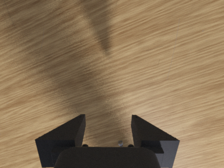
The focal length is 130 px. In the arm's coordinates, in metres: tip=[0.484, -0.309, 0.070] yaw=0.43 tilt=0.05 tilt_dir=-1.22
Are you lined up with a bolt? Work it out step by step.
Bolt: pixel (120, 143)
Going straight down, the gripper lands at: (109, 96)
Error right in the image ≈ 0.021 m
Error up in the image ≈ -0.087 m
Image right, in the arm's axes = (cos(yaw), sin(yaw)) = (cos(0.43), sin(0.43)) = (0.909, 0.417)
Image up, in the arm's axes = (-sin(yaw), cos(yaw)) = (-0.417, 0.909)
Move = error right * image right + error up * image up = 0.021 * (0.909, 0.417) + (-0.087) * (-0.417, 0.909) = (0.055, -0.070) m
New position = tip + move = (0.484, -0.309) + (0.055, -0.070) = (0.539, -0.379) m
Distance to move = sqrt(0.055^2 + (-0.070)^2) = 0.089 m
Lined up (within 0.02 m)? 0.089 >= 0.02, so no
